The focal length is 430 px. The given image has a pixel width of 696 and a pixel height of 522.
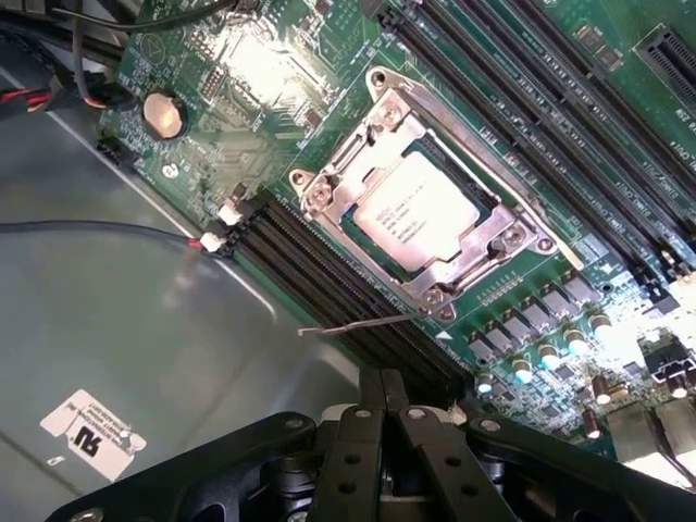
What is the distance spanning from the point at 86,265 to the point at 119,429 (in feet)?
0.234

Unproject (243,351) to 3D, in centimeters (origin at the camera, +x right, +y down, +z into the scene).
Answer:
(-5.0, 4.1, 20.5)

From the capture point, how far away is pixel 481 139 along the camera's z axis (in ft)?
0.542

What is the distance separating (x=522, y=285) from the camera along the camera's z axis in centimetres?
19.0

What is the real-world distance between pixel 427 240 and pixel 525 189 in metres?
0.044

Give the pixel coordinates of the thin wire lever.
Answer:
[359, 323]

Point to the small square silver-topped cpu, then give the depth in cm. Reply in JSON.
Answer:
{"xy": [419, 212], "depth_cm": 18.0}

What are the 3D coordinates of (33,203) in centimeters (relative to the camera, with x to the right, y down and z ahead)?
(-13.4, -2.7, 18.1)

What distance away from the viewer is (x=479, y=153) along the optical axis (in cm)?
16.8

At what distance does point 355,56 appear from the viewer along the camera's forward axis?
6.54 inches

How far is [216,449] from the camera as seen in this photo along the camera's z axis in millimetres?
92

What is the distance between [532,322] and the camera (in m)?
0.195

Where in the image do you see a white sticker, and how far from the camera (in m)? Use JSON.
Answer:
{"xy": [91, 435], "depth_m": 0.144}

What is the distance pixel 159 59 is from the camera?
0.191 m

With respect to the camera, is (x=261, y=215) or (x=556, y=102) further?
(x=261, y=215)

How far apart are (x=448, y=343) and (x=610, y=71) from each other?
13.4 centimetres

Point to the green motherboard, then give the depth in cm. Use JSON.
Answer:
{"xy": [251, 64], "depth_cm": 18.0}

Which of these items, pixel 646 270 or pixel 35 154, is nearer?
pixel 646 270

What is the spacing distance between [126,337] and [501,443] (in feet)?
0.480

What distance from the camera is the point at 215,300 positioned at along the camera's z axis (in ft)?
0.698
